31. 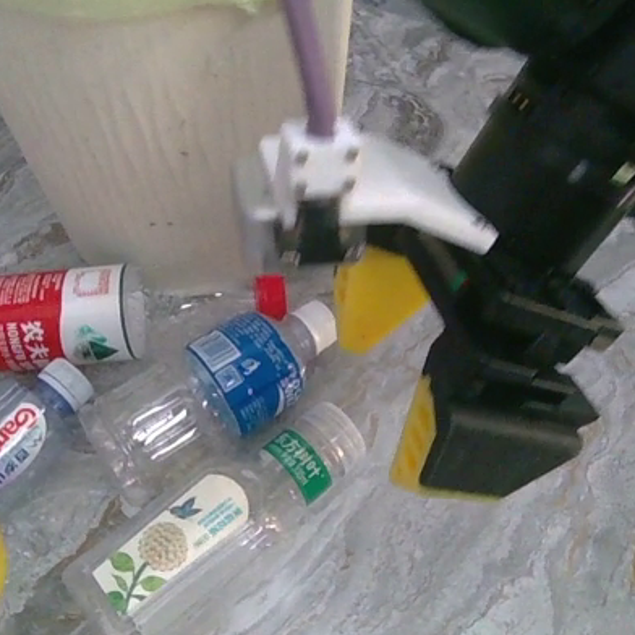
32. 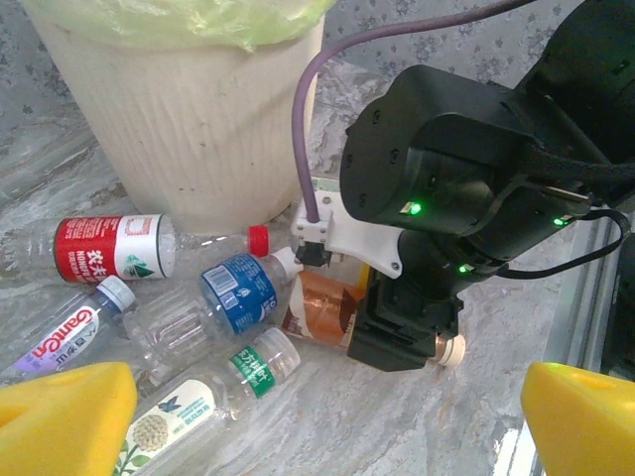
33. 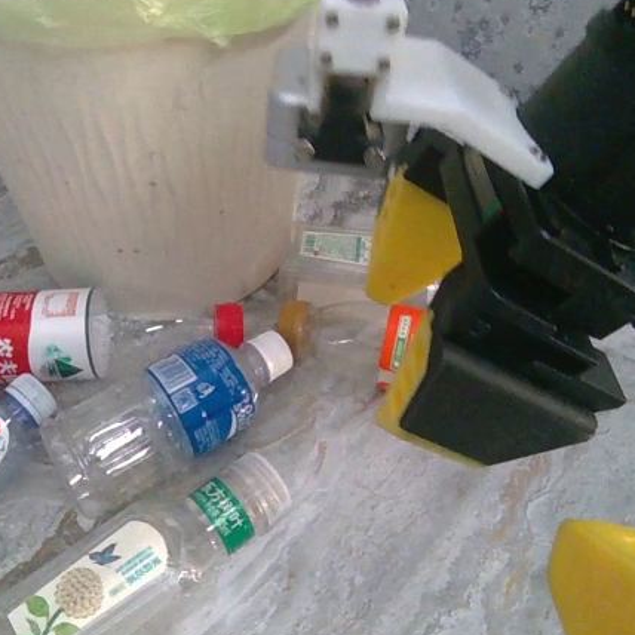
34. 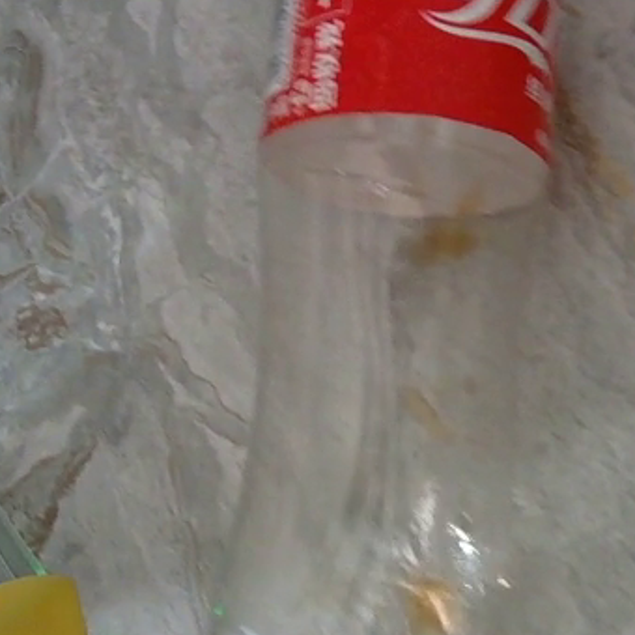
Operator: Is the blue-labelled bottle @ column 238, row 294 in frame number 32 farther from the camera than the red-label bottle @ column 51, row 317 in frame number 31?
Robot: No.
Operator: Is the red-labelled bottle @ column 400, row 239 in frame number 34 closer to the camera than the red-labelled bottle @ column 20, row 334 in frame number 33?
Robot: Yes.
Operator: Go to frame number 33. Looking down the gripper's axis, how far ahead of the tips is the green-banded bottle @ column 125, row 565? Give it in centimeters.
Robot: 13.6
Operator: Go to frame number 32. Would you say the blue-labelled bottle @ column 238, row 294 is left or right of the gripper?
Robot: left
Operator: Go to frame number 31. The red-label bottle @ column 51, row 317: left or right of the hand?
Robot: left
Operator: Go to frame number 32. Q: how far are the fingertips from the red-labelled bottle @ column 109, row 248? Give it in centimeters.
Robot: 32.3
